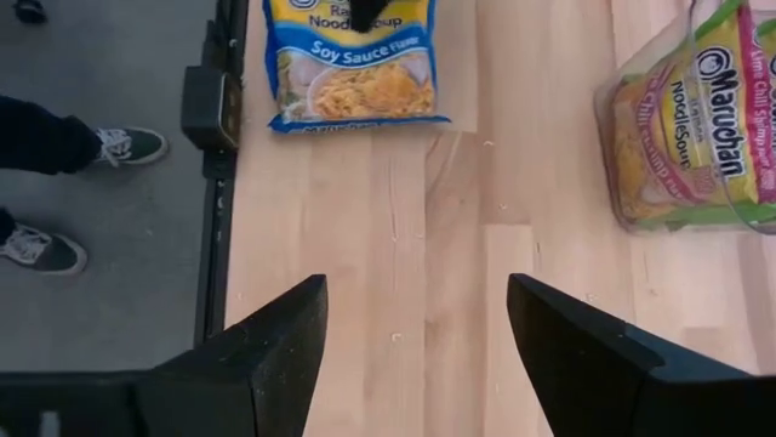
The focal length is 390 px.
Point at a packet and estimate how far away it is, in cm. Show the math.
Location: (352, 78)
Edges: (266, 66), (434, 62)
Size in the image = √((434 − 266)² + (66 − 62)²) = 168 px
True size ≈ 13.0 cm
Depth = focal length × true size / size in the image = 390 × 13.0 / 168 = 30.2 cm
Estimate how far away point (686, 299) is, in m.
0.345
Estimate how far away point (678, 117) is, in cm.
27.4
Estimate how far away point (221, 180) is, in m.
0.297
